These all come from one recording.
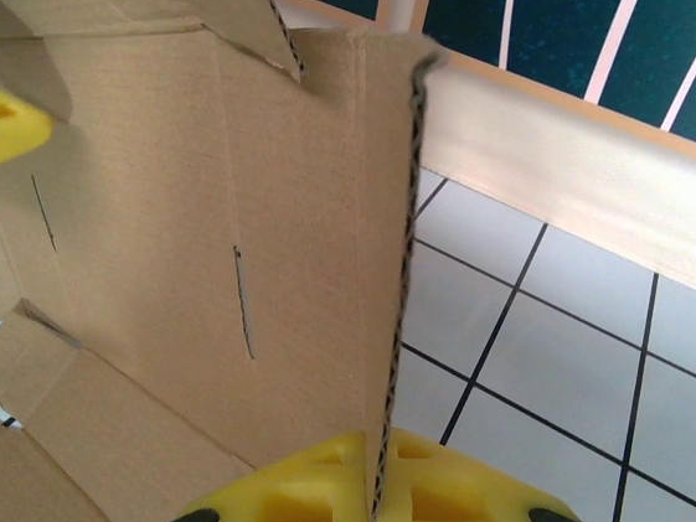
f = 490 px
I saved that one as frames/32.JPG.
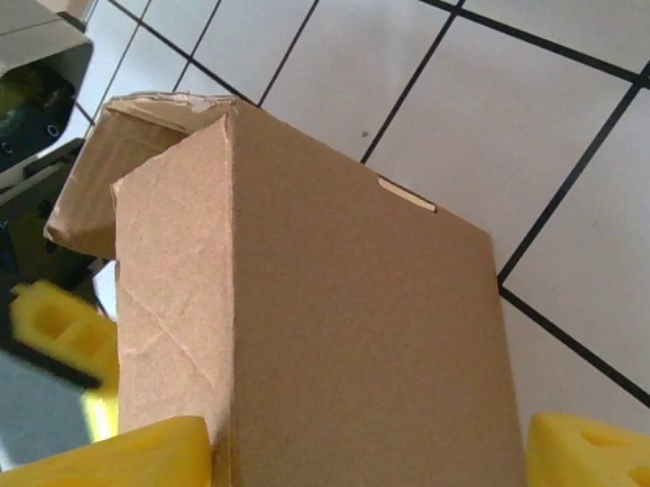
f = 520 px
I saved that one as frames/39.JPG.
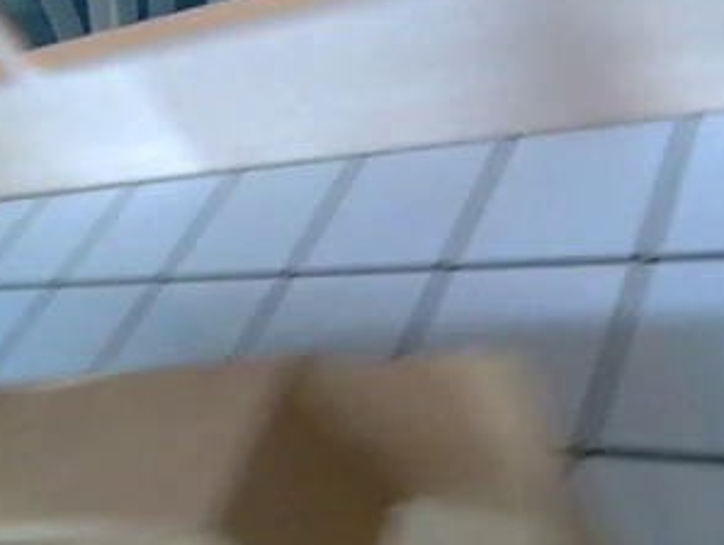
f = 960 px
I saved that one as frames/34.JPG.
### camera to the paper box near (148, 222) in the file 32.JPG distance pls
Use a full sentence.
The paper box near (148, 222) in the file 32.JPG has a depth from the camera of 0.160 metres.

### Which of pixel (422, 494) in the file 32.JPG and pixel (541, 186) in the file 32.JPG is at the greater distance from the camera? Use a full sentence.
In terms of distance to the camera, between pixel (422, 494) in the file 32.JPG and pixel (541, 186) in the file 32.JPG the larger belongs to pixel (541, 186) in the file 32.JPG.

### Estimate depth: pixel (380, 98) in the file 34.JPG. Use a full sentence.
The z-distance from the camera to pixel (380, 98) in the file 34.JPG is 0.541 metres.

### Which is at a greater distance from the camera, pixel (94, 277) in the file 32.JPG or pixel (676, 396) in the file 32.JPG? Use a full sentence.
Comparing pixel (94, 277) in the file 32.JPG with pixel (676, 396) in the file 32.JPG, the object at greater depth is pixel (676, 396) in the file 32.JPG.

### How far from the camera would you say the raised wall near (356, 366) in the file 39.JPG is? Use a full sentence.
The camera sees the raised wall near (356, 366) in the file 39.JPG at a depth of 0.125 metres.

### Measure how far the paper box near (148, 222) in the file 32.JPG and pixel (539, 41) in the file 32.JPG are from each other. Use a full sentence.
The estimated distance from pixel (539, 41) in the file 32.JPG to the paper box near (148, 222) in the file 32.JPG is 0.325 metres.

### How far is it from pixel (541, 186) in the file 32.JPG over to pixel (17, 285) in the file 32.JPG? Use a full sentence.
The segment joining pixel (541, 186) in the file 32.JPG and pixel (17, 285) in the file 32.JPG has a length of 0.388 metres.

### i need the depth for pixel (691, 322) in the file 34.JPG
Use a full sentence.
Along the camera's viewing axis, pixel (691, 322) in the file 34.JPG is 0.369 metres out.

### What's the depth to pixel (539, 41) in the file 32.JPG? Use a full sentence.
Pixel (539, 41) in the file 32.JPG is at a depth of 0.362 metres.

